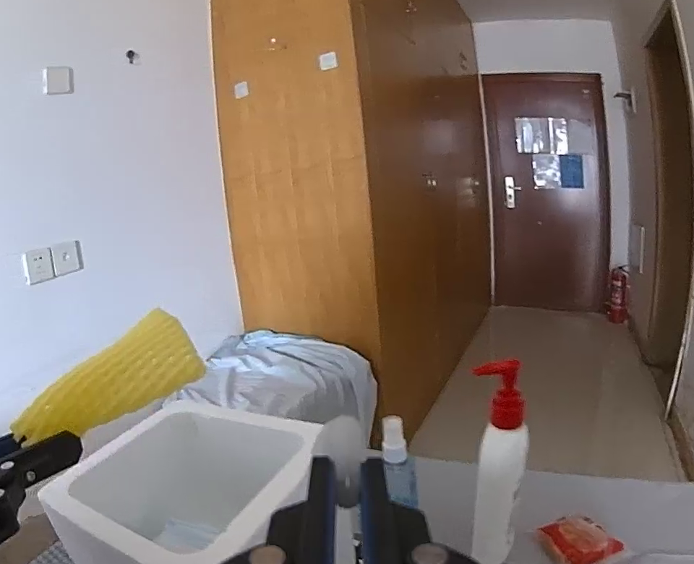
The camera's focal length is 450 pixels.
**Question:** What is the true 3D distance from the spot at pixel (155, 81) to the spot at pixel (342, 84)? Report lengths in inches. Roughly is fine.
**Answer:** Roughly 24 in

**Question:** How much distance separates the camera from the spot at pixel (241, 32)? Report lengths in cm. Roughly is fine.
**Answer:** Roughly 144 cm

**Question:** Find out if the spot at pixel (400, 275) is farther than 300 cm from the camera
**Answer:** No

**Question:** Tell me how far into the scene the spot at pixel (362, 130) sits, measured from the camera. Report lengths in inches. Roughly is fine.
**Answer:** Roughly 53 in

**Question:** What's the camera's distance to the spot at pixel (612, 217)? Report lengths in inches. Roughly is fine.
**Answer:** Roughly 122 in

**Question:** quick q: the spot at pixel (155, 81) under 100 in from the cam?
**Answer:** Yes

